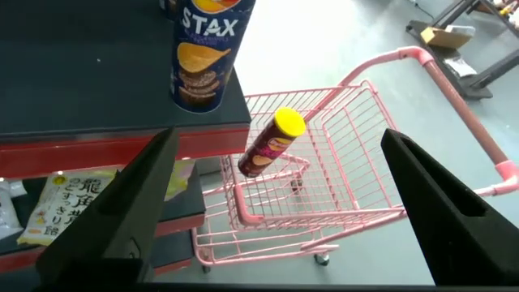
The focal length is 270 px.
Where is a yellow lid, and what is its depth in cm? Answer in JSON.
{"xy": [289, 120], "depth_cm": 52.9}
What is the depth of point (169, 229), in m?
0.661
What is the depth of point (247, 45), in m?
1.817
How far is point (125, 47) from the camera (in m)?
0.347
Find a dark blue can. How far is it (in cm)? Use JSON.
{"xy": [212, 20], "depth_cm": 21.8}
